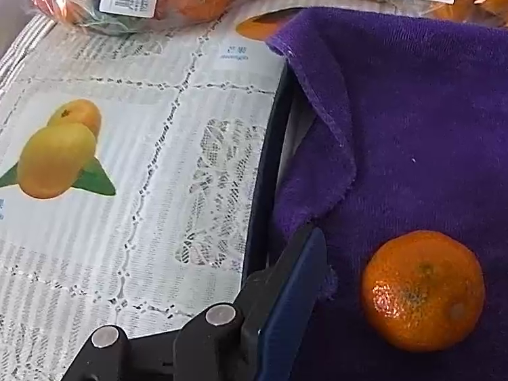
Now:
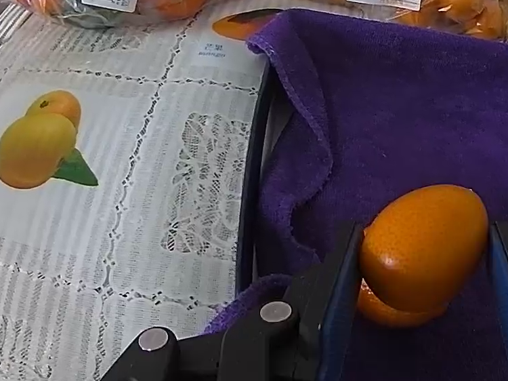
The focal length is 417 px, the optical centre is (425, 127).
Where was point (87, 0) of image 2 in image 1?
[105, 8]
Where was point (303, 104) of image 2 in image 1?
[325, 108]
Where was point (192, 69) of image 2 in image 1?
[213, 73]
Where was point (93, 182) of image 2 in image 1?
[111, 191]
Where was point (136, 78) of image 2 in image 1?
[157, 85]
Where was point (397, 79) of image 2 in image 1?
[429, 77]
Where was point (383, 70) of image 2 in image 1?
[413, 69]
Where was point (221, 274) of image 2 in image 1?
[236, 289]
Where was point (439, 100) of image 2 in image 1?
[475, 99]
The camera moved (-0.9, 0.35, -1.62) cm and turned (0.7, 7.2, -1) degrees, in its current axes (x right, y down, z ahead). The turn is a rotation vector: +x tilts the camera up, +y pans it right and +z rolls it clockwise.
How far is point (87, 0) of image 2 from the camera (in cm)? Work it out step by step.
Match in image 1: (105, 8)
Lens distortion: too large to triangulate
Depth by eye ≈ 17.1 cm
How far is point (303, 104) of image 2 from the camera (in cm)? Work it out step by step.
Match in image 1: (325, 108)
Lens distortion: small
With the camera's turn undone = (325, 108) rotated by (-0.7, -7.2, 1) degrees = (268, 110)
Parallax in x = 268 − 303 = -35 px
Pixels from centre = 268 − 425 = -157 px
Depth = (focal length × move right − pixels from centre × move ahead) / parallax = (417 × (-0.9) − (-157) × (-1.62)) / (-35) = (-375.3 − 254.34) / (-35) = -629.64 / (-35) = 18.0 cm
